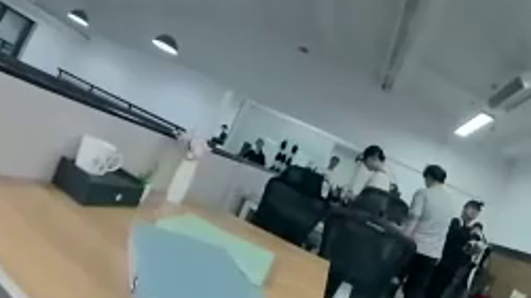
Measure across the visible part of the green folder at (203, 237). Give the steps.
Real size ≈ 33.0 cm
Edge pixels: (164, 218), (268, 270)
Apparent size = √((268 - 164)² + (270 - 218)²) = 116 px
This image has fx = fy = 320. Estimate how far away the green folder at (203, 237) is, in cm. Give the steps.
Depth = focal length · real size / apparent size = 320 · 33.0 / 116 = 91.0 cm
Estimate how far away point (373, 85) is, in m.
5.96
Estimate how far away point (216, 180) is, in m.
1.91
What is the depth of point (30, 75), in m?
0.60
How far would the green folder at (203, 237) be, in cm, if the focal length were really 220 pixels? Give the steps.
Depth = focal length · real size / apparent size = 220 · 33.0 / 116 = 62.6 cm
